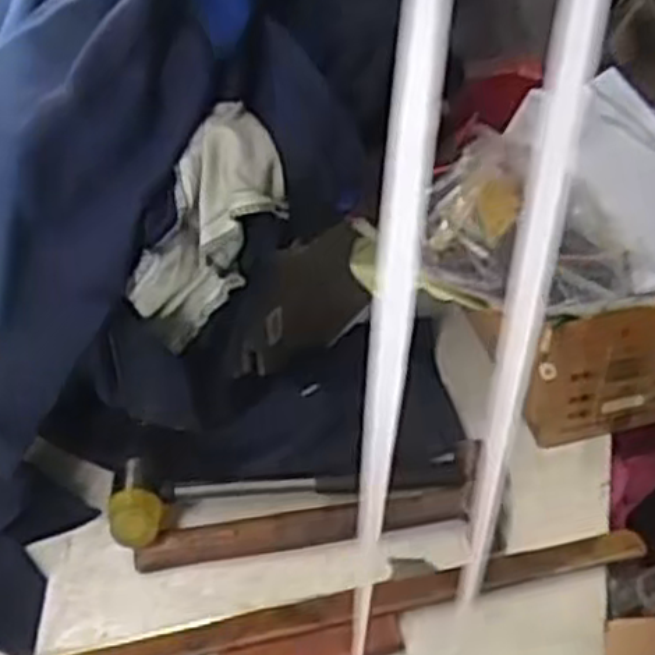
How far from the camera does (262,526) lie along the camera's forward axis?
2.237ft

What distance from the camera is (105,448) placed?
0.725 metres

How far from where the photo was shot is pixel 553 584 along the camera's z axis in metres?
0.661

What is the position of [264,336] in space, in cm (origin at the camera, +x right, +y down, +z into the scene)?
(-4.5, 0.6, 71.9)

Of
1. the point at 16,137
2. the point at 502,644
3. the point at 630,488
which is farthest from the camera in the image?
the point at 630,488

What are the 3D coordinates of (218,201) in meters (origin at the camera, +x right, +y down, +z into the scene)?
(-0.060, -0.069, 0.548)

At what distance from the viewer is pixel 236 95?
569 millimetres

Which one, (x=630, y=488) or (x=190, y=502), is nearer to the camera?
(x=190, y=502)

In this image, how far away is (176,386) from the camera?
0.625 metres

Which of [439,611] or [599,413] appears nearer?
[439,611]

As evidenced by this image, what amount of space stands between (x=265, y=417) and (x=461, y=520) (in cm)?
14.9

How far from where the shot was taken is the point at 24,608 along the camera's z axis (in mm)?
657

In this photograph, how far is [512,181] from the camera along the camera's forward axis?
646mm

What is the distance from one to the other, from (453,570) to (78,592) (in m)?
0.245

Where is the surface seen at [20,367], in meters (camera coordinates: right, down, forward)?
(-0.175, 0.022, 0.578)

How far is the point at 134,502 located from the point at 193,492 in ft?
0.155

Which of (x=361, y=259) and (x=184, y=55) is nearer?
(x=184, y=55)

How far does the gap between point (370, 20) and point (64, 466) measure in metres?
0.380

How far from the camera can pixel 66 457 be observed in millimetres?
737

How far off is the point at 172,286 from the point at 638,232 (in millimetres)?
322

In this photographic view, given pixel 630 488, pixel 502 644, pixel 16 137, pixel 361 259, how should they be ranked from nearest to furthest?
pixel 16 137 < pixel 502 644 < pixel 361 259 < pixel 630 488

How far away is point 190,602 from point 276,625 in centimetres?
6.3

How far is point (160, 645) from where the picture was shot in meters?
0.636
